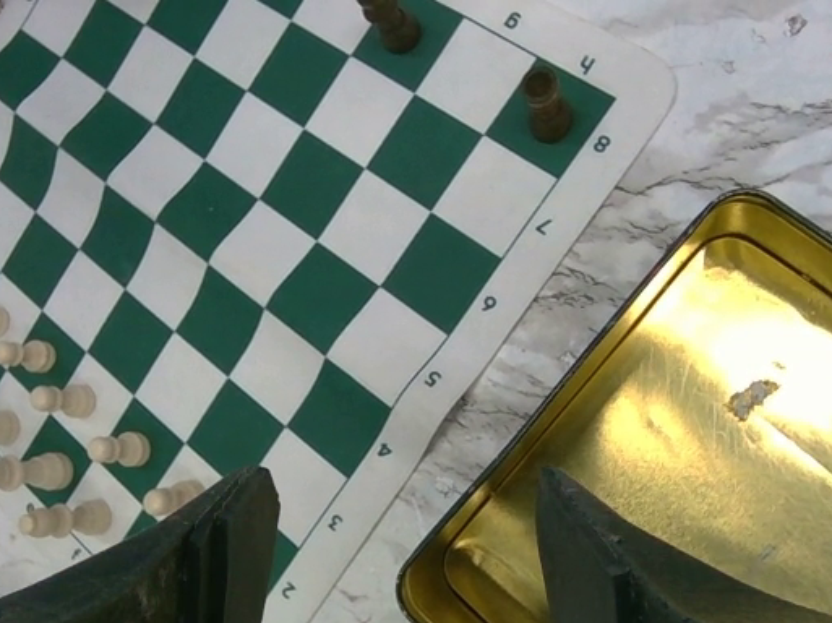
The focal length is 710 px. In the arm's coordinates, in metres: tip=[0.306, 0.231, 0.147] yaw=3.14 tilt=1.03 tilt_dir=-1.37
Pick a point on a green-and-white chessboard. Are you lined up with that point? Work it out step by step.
Green-and-white chessboard: pixel (258, 206)
Going straight down, the gripper lands at: (492, 482)
Error right in the picture ≈ -0.115 m
Error up in the picture ≈ 0.124 m
Picture right, in the arm's axes = (cos(yaw), sin(yaw)) = (cos(3.14), sin(3.14)) = (-1.000, 0.002)
Picture up, in the arm's axes = (-sin(yaw), cos(yaw)) = (-0.002, -1.000)
Move = error right * picture right + error up * picture up = -0.115 * (-1.000, 0.002) + 0.124 * (-0.002, -1.000) = (0.115, -0.124) m
Goal = tip + move = (0.306, 0.231) + (0.115, -0.124) = (0.421, 0.107) m
Length of the move = sqrt(0.115^2 + (-0.124)^2) = 0.169 m
Lined up (within 0.02 m)? 0.169 >= 0.02, so no
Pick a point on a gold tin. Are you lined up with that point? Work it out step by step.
Gold tin: pixel (789, 417)
Going straight down, the gripper lands at: (492, 482)
Error right in the picture ≈ 0.093 m
Error up in the picture ≈ 0.021 m
Picture right, in the arm's axes = (cos(yaw), sin(yaw)) = (cos(3.14), sin(3.14)) = (-1.000, 0.002)
Picture up, in the arm's axes = (-sin(yaw), cos(yaw)) = (-0.002, -1.000)
Move = error right * picture right + error up * picture up = 0.093 * (-1.000, 0.002) + 0.021 * (-0.002, -1.000) = (-0.093, -0.021) m
Goal = tip + move = (0.306, 0.231) + (-0.093, -0.021) = (0.213, 0.210) m
Length of the move = sqrt((-0.093)^2 + (-0.021)^2) = 0.095 m
Lined up (within 0.02 m)? 0.095 >= 0.02, so no
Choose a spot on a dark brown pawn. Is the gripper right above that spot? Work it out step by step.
Dark brown pawn: pixel (550, 112)
Going straight down, the gripper lands at: (492, 482)
Error right in the picture ≈ 0.019 m
Error up in the picture ≈ 0.133 m
Picture right, in the arm's axes = (cos(yaw), sin(yaw)) = (cos(3.14), sin(3.14)) = (-1.000, 0.002)
Picture up, in the arm's axes = (-sin(yaw), cos(yaw)) = (-0.002, -1.000)
Move = error right * picture right + error up * picture up = 0.019 * (-1.000, 0.002) + 0.133 * (-0.002, -1.000) = (-0.019, -0.133) m
Goal = tip + move = (0.306, 0.231) + (-0.019, -0.133) = (0.287, 0.098) m
Length of the move = sqrt((-0.019)^2 + (-0.133)^2) = 0.134 m
Lined up (within 0.02 m)? 0.134 >= 0.02, so no
